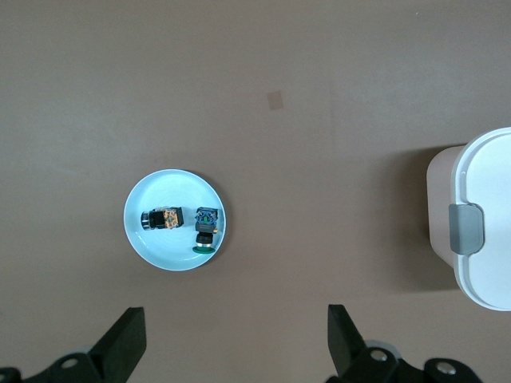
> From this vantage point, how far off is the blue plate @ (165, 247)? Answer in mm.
The range from the camera to the blue plate @ (165, 247) is 572 millimeters.
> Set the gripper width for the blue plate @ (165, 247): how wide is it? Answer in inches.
The blue plate @ (165, 247) is roughly 7.3 inches across.
